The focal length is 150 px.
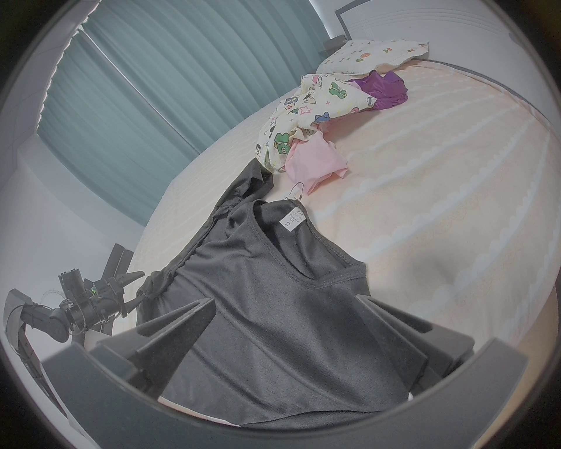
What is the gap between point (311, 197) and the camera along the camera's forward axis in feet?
0.742

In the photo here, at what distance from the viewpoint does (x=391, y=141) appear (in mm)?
203

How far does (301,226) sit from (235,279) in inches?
4.88

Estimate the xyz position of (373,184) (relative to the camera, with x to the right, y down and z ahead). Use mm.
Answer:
(127, -56, 182)

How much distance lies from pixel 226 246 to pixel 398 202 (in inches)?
10.35

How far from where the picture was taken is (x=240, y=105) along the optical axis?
3.792 ft

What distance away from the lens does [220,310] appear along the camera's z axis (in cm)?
19.1

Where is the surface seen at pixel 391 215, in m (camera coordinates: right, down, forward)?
(0.129, -0.011, 0.150)

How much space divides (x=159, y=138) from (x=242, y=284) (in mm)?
1830

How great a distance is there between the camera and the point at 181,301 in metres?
0.248

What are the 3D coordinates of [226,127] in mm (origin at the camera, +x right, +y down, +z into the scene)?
(-532, -964, 1292)

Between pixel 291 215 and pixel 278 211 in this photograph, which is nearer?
pixel 291 215

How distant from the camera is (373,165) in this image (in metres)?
0.198

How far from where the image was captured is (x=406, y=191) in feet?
0.500

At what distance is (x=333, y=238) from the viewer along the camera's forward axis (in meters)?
0.174

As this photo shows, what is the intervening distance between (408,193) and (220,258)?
0.296 metres

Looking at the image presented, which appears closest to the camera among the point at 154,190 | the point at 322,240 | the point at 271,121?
the point at 322,240

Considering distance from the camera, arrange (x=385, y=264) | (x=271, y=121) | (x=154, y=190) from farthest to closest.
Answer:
1. (x=154, y=190)
2. (x=271, y=121)
3. (x=385, y=264)

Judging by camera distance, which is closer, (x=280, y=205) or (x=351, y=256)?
(x=351, y=256)

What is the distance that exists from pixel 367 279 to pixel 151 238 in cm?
87.8

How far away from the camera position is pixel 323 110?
219 mm

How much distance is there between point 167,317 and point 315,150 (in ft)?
0.842

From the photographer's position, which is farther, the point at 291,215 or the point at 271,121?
the point at 271,121
